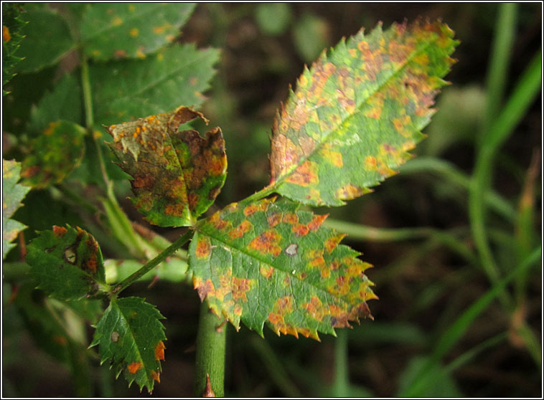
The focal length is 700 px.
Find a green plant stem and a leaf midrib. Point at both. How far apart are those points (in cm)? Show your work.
Green plant stem: at (499, 62), depth ≈ 14.4 cm
Leaf midrib: at (348, 117), depth ≈ 8.7 cm
Gap across the image ≈ 4.2 cm
Depth gap = 14.4 - 8.7 = 5.7 cm
Total distance = √(gap across the image² + depth gap²) = √(4.2² + 5.7²) = 7.1 cm
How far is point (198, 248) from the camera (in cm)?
8.2
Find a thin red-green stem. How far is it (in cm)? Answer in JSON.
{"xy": [210, 353], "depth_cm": 8.7}
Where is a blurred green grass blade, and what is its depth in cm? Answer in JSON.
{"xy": [399, 235], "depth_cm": 15.1}
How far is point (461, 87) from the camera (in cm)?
18.0
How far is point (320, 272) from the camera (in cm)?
8.2
